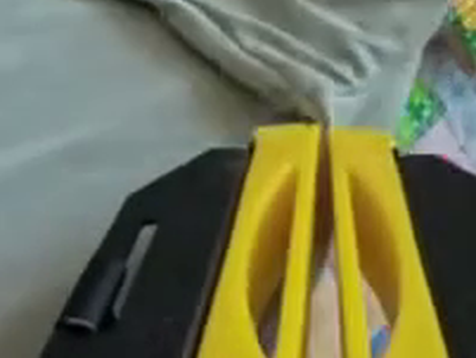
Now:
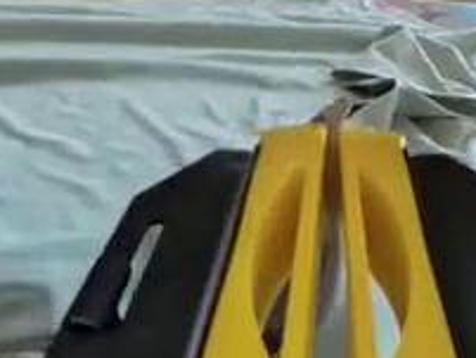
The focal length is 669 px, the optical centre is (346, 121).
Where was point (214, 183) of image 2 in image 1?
on the gripper
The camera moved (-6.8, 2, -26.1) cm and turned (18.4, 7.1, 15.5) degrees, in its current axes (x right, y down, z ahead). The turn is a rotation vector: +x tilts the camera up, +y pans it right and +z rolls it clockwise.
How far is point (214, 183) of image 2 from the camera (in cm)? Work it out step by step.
Match in image 1: it moves with the camera, so can't triangulate
Depth ≈ 10.4 cm
